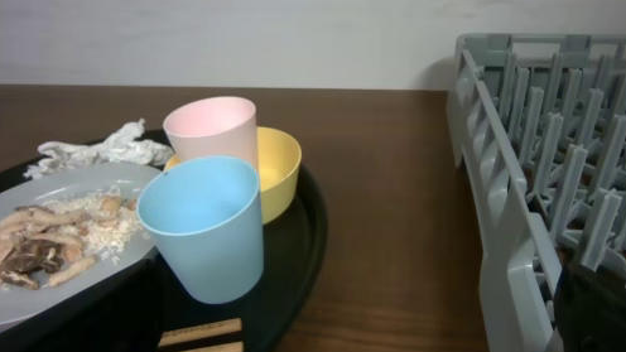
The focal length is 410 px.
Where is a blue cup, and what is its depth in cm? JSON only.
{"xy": [198, 202], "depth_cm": 30.3}
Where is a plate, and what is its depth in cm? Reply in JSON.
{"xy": [6, 305], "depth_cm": 28.8}
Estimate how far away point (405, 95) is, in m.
0.615
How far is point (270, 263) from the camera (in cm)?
31.8
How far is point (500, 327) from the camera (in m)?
0.238
